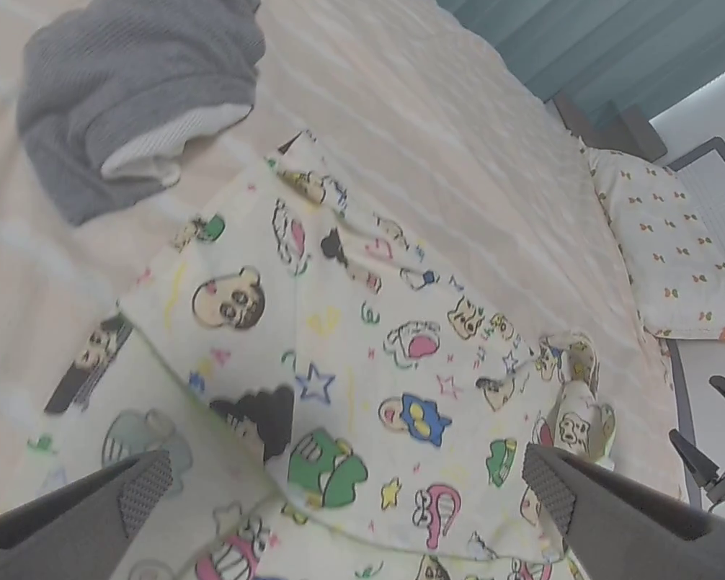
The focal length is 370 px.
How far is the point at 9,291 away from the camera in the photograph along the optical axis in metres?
0.149

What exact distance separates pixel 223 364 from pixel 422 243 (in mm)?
216

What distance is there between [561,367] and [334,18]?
0.562 metres

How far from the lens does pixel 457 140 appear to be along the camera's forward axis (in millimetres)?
486

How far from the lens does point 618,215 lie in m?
0.907

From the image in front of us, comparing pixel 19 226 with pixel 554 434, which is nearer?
pixel 19 226

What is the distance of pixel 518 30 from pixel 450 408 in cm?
143.4

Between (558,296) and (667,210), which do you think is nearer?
(558,296)

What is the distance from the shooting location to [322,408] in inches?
8.94

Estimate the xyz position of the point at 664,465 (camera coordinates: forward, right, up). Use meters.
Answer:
(0.594, 0.609, -0.359)

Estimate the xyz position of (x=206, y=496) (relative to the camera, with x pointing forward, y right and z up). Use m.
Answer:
(0.171, -0.079, -0.108)

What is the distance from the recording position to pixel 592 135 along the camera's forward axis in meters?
1.291

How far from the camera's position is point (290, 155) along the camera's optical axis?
269 millimetres

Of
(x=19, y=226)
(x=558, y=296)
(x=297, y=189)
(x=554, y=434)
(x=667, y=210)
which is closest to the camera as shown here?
(x=19, y=226)

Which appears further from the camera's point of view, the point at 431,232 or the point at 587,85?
the point at 587,85

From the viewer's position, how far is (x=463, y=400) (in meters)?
0.304

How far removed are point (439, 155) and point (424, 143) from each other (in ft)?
0.084

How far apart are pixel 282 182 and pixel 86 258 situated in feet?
0.485

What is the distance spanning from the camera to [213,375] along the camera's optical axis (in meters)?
0.197

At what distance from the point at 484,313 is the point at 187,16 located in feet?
1.156

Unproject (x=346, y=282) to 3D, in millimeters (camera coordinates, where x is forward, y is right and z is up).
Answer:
(271, -12, 5)

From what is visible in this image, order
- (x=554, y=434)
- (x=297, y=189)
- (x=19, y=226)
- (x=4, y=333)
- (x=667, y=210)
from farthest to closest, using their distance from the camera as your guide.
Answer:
(x=667, y=210) > (x=554, y=434) > (x=297, y=189) > (x=19, y=226) > (x=4, y=333)

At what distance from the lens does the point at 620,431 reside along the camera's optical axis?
49.3 cm
